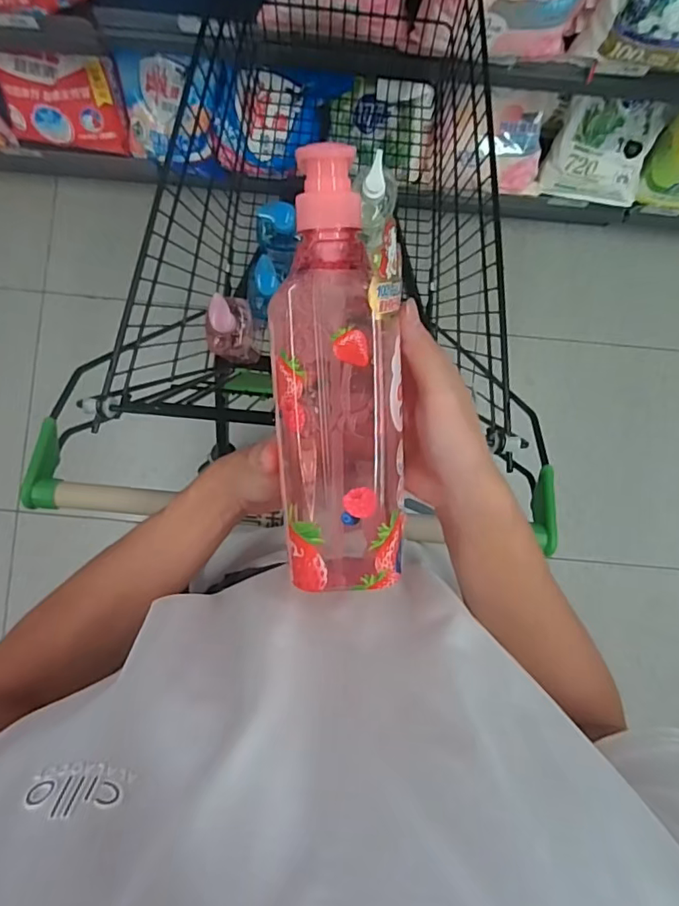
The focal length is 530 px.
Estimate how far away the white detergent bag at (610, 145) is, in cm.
127.7
